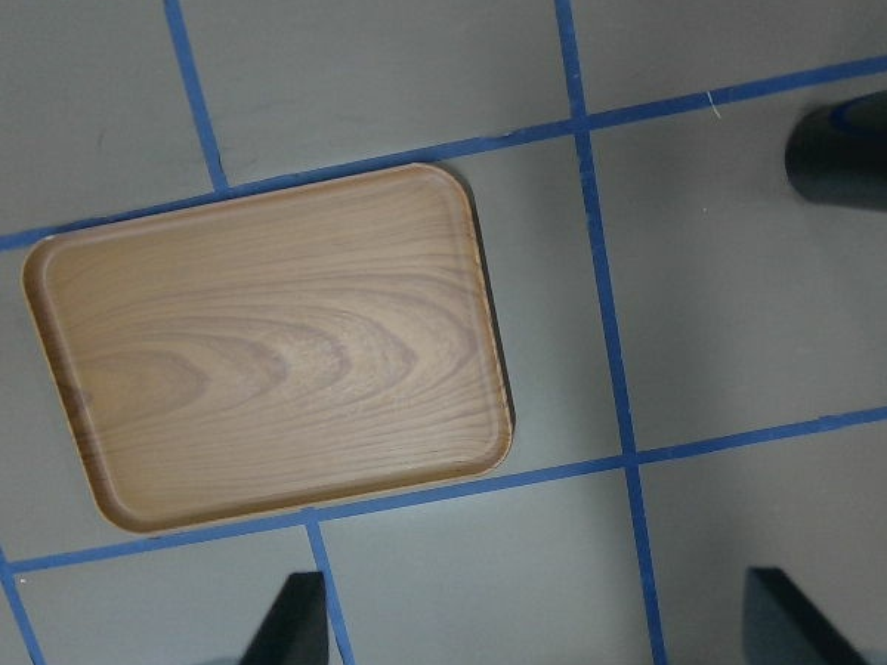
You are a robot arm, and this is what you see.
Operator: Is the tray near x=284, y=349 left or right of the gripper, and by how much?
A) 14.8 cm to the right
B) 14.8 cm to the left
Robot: B)
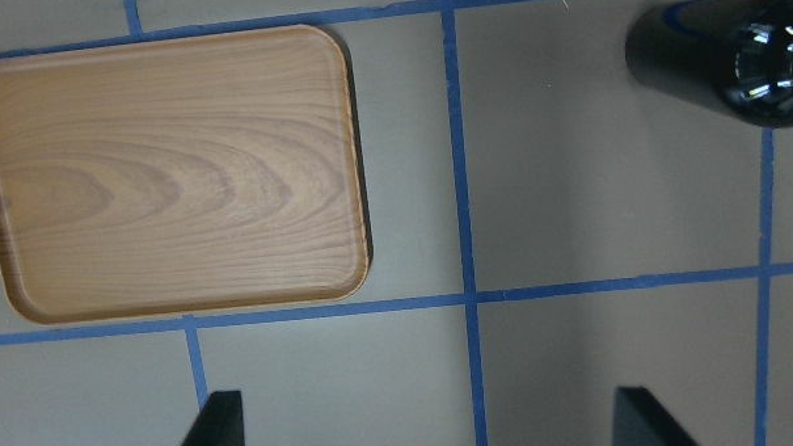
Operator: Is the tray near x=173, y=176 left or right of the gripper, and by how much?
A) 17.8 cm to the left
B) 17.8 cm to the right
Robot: A)
